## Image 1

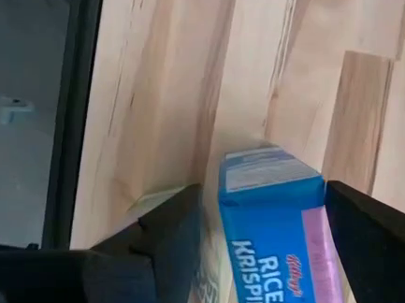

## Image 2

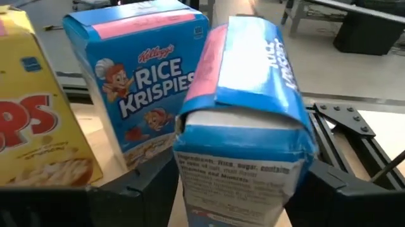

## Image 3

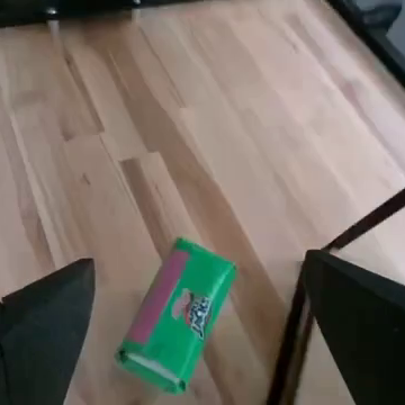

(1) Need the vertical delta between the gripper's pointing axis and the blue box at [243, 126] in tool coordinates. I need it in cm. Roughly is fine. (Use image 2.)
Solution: up by 3
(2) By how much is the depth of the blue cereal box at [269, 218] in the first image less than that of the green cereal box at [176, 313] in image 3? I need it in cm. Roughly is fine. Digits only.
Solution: 10
